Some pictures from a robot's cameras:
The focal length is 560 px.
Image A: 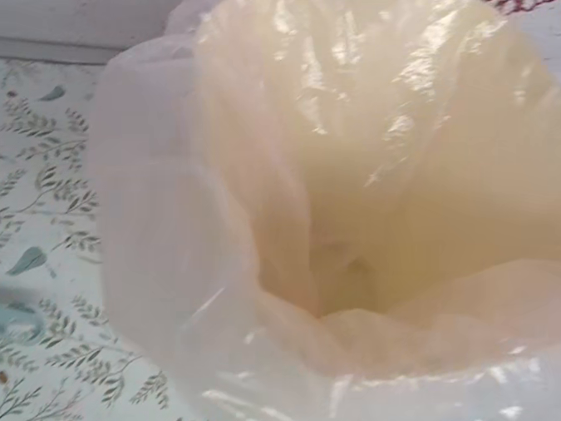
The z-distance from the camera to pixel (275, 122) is 13 inches.
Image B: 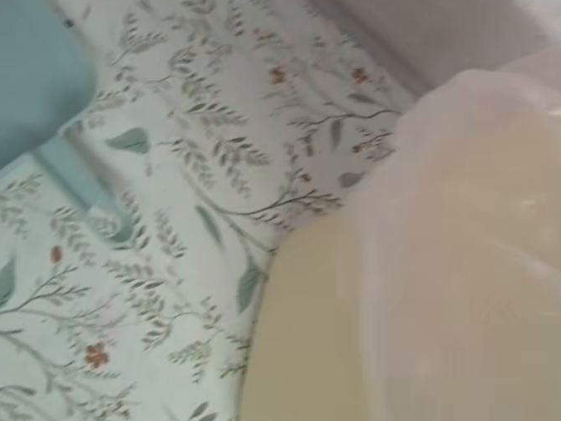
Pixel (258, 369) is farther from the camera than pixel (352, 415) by 4 inches.
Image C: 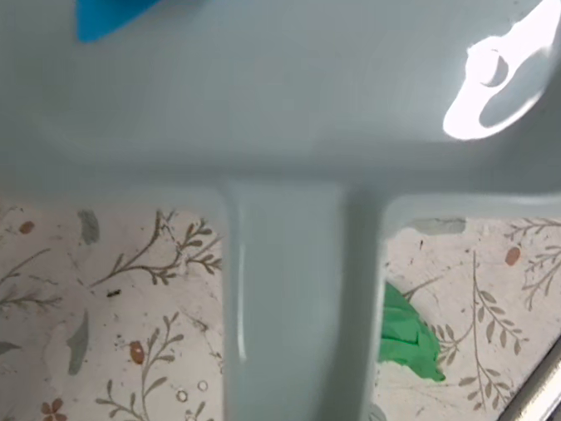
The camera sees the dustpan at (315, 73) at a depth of 4 inches.
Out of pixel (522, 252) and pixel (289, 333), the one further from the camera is pixel (522, 252).
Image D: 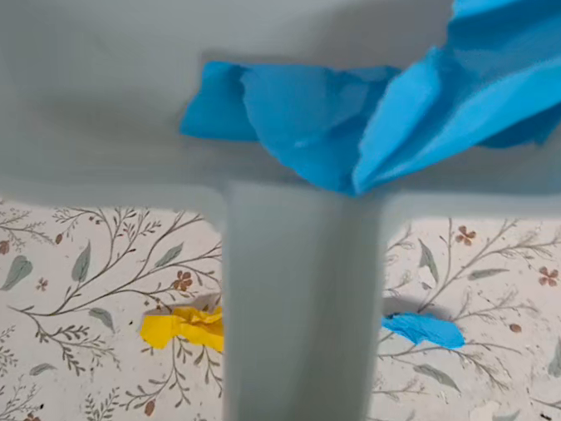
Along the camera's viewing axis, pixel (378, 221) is 3 inches out.
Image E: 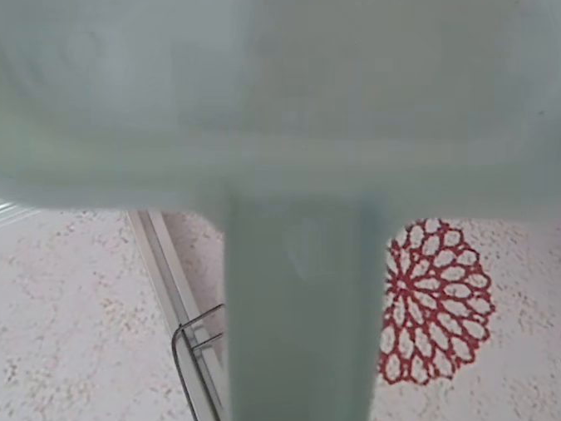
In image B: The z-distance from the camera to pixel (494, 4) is 19 inches.
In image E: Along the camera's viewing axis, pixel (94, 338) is 20 inches out.
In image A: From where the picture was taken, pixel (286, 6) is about 12 inches away.
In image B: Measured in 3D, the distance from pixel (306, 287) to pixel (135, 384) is 5 inches.
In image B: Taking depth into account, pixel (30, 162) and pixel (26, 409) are 5 inches apart.
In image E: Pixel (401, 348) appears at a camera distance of 20 inches.
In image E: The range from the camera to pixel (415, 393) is 20 inches.
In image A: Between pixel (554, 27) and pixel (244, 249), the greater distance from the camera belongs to pixel (554, 27).
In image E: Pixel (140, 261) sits 21 inches from the camera.
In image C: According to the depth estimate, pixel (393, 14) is 4 inches from the camera.
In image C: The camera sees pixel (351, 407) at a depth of 3 inches.
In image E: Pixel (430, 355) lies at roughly 20 inches from the camera.
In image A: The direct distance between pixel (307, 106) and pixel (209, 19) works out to 3 inches.
